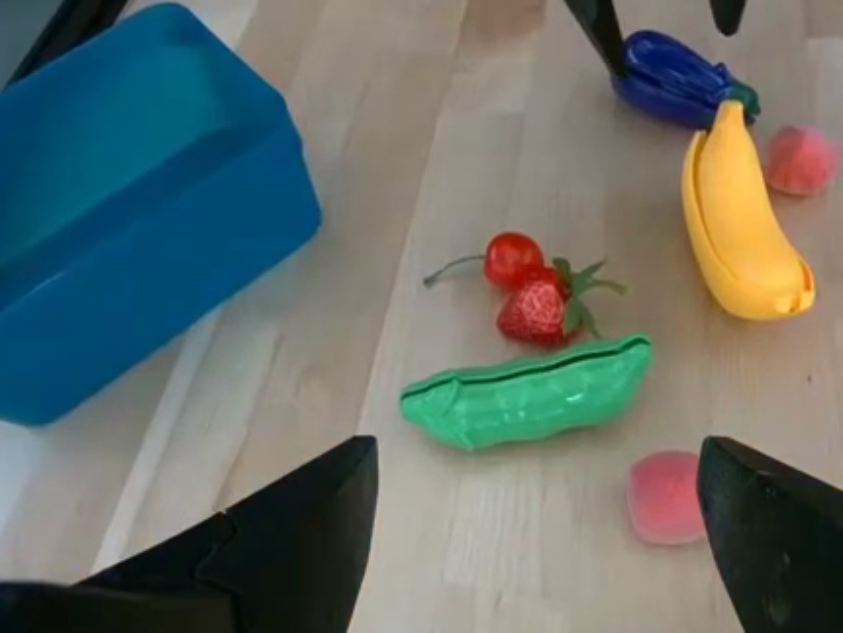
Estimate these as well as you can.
(1) Cropping slivers off the image's upper edge, which object is lost sooner, the blue tupperware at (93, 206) or the green pea pod?
Solution: The blue tupperware.
(2) If the blue tupperware shifted slightly left in the frame, would the horizontal distance between the blue tupperware and the small strawberry at (545, 314) shrink?
Solution: No.
(3) If this photo were printed on thin paper, held up to a light and viewed from the back, on which side would the blue tupperware be: right or left?
Solution: Right.
(4) If this were one lens of a stereo pair, which would show the smaller disparity between left and right images: the blue tupperware or the banana?
Solution: The blue tupperware.
(5) After exchanging the positions of the banana and the blue tupperware, would the camera see the blue tupperware as the more distant of the two?
Solution: No.
(6) Suppose the wrist-camera picture is spun 180 degrees. Of the green pea pod or the blue tupperware, which ends up closer to the image's top?
Solution: The green pea pod.
